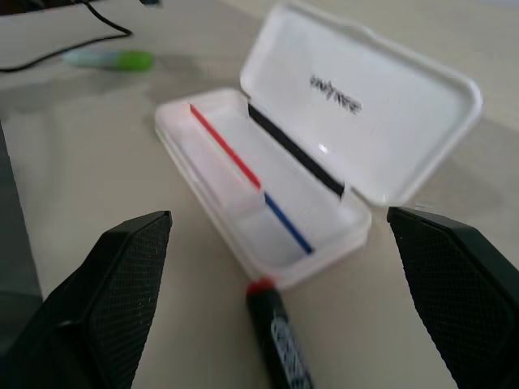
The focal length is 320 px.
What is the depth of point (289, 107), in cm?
28.7
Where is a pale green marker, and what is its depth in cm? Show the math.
Location: (125, 61)
Edges: (63, 60), (153, 61)
Span in the image = √((153 − 63)² + (61 − 60)²) = 90 px
Physical span ≈ 12.0 cm
Distance from the camera = focal length × physical span ÷ span in the image = 320 × 12.0 ÷ 90 = 42.7 cm
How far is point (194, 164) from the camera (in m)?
0.270
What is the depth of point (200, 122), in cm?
30.0
